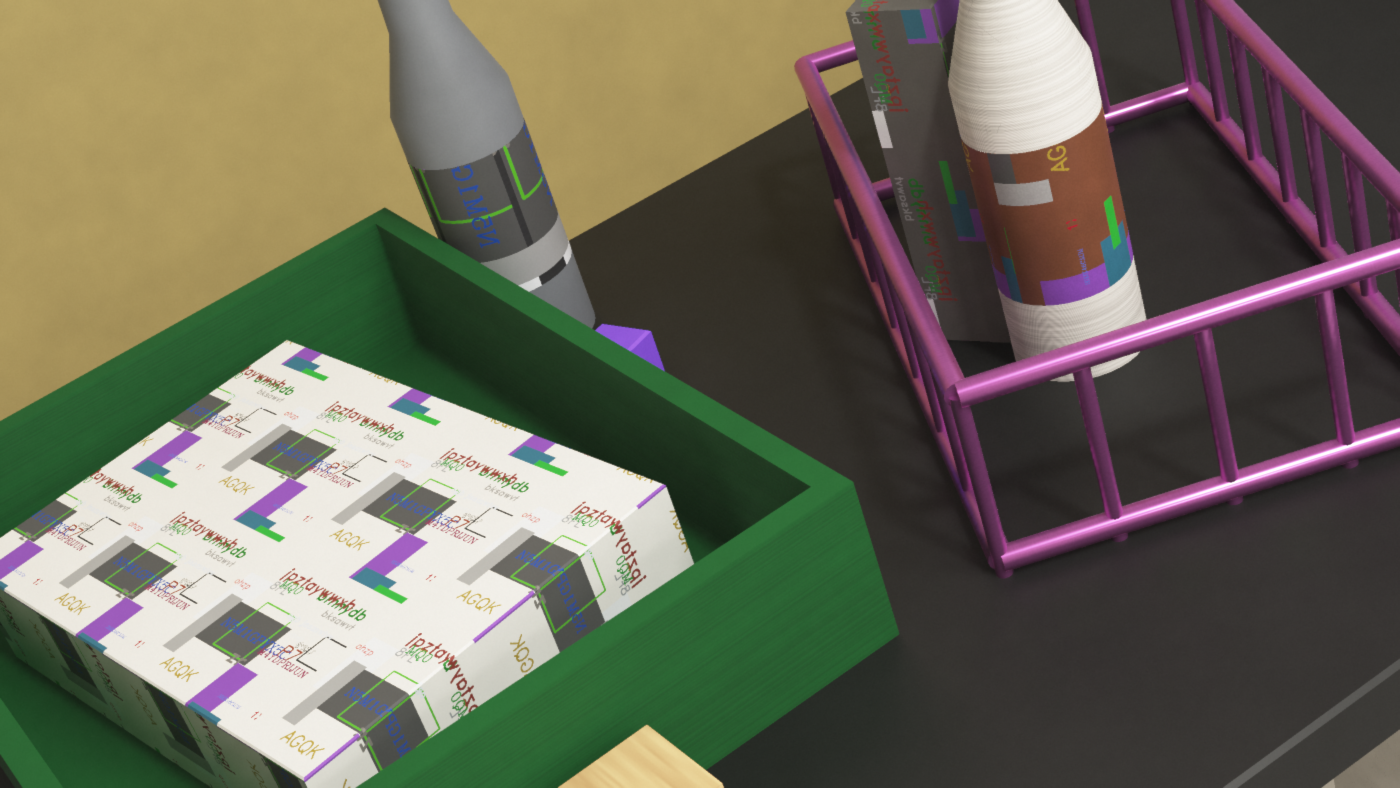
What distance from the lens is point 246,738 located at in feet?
2.70

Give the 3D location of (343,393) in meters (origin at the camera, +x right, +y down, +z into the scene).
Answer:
(-0.163, 0.000, 1.017)

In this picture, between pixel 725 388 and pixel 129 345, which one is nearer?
pixel 725 388

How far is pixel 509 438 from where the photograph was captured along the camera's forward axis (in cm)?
94.4

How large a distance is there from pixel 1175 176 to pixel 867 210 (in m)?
0.21

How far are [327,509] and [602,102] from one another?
671mm

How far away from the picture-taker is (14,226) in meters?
1.37

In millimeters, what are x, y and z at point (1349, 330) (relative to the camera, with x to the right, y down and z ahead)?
(275, -27, 941)

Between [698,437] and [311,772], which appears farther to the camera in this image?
[698,437]

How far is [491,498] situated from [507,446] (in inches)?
1.43

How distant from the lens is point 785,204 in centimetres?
117.5

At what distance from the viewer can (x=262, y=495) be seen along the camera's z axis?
96.3cm

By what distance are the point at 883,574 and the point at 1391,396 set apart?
0.713 ft

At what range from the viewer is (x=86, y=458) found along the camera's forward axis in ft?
3.52

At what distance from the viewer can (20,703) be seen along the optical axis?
985 mm

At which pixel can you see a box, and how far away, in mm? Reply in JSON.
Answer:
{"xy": [323, 572], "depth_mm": 900}

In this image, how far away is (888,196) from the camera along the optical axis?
1.14 metres

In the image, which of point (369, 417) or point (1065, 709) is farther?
point (369, 417)
